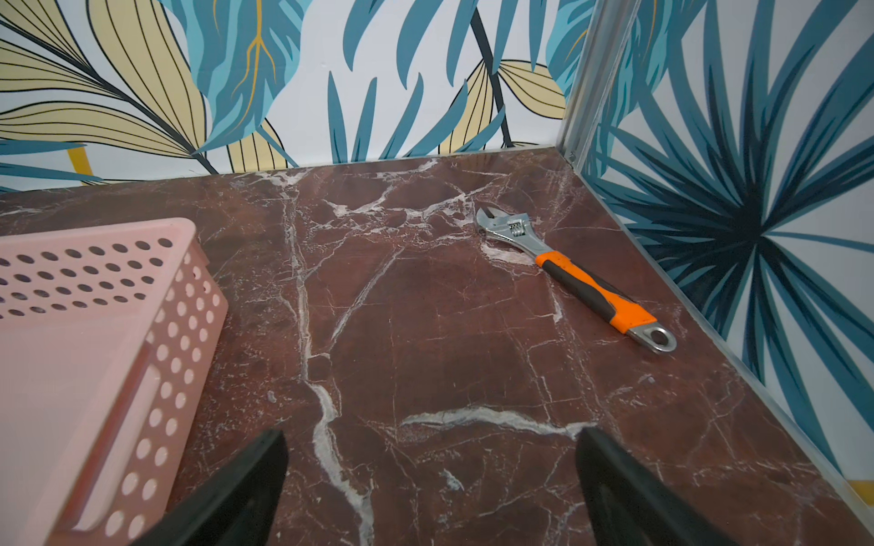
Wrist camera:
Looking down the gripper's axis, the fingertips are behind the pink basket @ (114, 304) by 14.4 centimetres.
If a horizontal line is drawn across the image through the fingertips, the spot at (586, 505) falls below it.
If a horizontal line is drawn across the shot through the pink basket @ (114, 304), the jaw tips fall below it.
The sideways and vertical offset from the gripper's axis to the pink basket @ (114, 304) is 25.5 centimetres left and 4.6 centimetres down.
